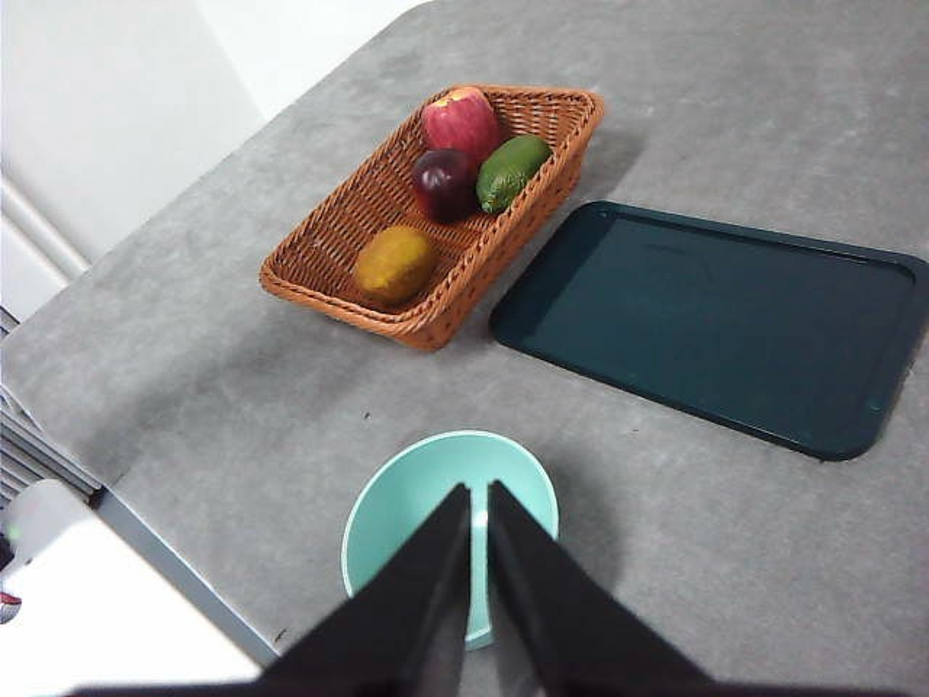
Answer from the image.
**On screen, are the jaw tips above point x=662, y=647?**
yes

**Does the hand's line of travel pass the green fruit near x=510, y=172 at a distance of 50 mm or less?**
yes

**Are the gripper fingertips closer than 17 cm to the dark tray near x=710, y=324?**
no

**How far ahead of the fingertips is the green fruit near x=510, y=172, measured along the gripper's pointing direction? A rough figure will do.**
about 44 cm

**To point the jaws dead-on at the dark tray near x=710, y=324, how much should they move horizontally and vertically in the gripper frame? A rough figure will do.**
right 16 cm, then down 7 cm

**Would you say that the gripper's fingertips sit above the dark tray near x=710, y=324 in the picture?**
no

